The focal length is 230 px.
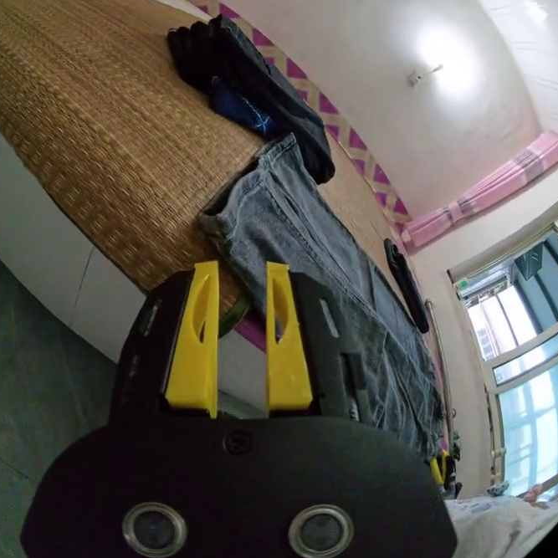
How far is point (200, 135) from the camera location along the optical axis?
0.324 meters

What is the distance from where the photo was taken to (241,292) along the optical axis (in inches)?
10.77

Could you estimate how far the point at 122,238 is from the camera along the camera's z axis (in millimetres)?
205

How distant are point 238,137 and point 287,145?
0.159m

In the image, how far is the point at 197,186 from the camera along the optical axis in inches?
10.65

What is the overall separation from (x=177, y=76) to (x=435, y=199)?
3354 mm

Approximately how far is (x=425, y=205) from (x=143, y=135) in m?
3.452

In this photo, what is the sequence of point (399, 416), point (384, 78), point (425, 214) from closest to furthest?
point (399, 416) → point (384, 78) → point (425, 214)

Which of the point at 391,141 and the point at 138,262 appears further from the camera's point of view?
the point at 391,141

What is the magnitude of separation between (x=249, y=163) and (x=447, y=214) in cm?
298.5

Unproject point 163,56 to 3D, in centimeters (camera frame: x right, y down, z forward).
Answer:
(-25.8, -53.1, 35.7)

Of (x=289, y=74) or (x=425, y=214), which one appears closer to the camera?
(x=289, y=74)

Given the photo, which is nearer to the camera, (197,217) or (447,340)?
(197,217)

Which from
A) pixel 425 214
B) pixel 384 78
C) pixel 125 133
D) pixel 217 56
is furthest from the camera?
pixel 425 214

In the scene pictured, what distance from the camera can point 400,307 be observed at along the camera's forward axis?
3.311ft

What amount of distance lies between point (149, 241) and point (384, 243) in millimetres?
1397

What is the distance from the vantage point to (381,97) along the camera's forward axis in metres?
2.047

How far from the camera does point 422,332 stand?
4.035 ft

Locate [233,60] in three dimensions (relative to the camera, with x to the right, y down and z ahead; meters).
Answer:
(-0.080, -0.460, 0.360)

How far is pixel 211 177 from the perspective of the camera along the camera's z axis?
0.981 feet

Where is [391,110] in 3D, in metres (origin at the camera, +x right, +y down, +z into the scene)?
(1.362, -1.860, 2.126)

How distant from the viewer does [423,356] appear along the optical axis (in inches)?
40.57

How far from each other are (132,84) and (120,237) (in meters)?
0.276
